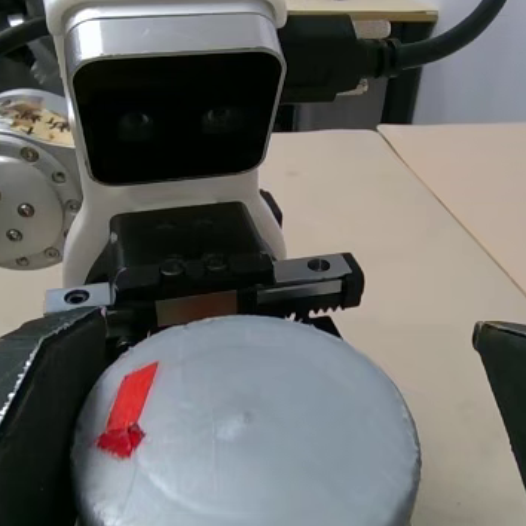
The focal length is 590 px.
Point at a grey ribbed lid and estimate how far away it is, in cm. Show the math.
Pixel: (275, 462)
Edges: (79, 420), (416, 485)
Size in the image = sqrt((416 - 79)^2 + (485 - 420)^2) = 343 px
Real size: about 4.5 cm
Depth = focal length * real size / size in the image = 590 * 4.5 / 343 = 7.7 cm
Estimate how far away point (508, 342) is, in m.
0.092
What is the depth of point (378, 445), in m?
0.077
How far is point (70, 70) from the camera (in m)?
0.106
